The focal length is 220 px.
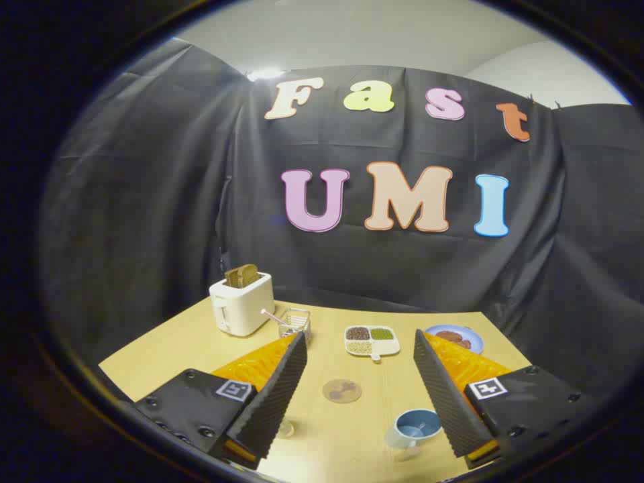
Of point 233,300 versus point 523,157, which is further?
point 523,157

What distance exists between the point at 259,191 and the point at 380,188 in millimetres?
534

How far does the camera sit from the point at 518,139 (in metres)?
0.65

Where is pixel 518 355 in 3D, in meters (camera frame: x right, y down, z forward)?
(0.539, 0.381, 0.351)

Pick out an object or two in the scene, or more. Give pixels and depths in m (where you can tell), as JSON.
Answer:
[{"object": "table", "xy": [159, 349]}, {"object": "round coaster", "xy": [341, 390], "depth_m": 0.375}, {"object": "wire basket", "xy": [294, 323]}, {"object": "cup", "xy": [416, 426]}, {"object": "toaster", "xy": [241, 303], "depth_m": 0.555}]

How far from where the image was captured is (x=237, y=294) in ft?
1.82

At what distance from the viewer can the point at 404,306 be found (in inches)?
34.07

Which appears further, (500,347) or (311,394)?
(500,347)

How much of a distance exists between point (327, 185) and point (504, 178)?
822mm

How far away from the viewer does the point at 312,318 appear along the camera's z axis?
683 mm

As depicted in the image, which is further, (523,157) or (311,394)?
(523,157)

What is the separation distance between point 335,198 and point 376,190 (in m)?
0.17

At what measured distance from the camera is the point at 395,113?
78.4cm

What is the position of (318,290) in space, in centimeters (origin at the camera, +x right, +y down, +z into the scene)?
(-2.1, 24.5, 95.2)

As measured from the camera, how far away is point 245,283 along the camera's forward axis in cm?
62.7

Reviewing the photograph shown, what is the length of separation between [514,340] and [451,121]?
4.500 ft

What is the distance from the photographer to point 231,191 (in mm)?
994

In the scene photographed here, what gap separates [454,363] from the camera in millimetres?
81
